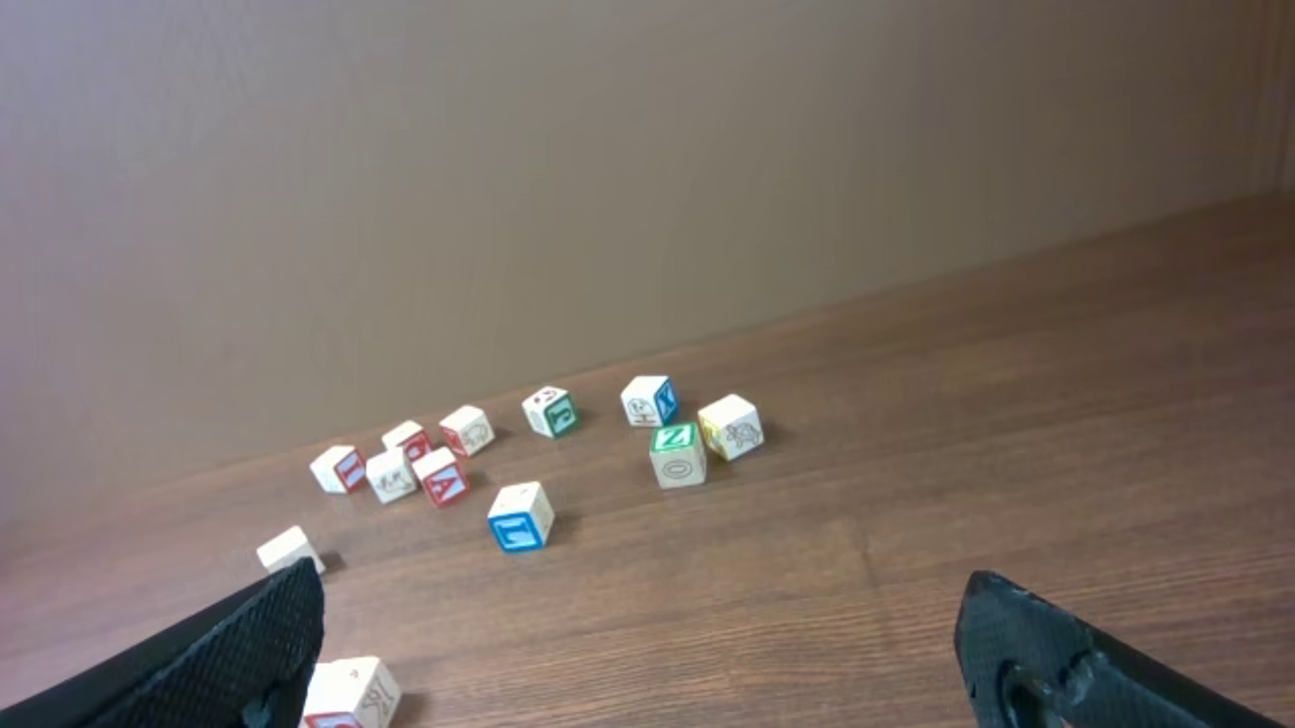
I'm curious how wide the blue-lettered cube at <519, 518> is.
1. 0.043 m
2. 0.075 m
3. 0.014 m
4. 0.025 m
1

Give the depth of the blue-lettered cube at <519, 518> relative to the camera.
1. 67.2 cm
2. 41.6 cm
2

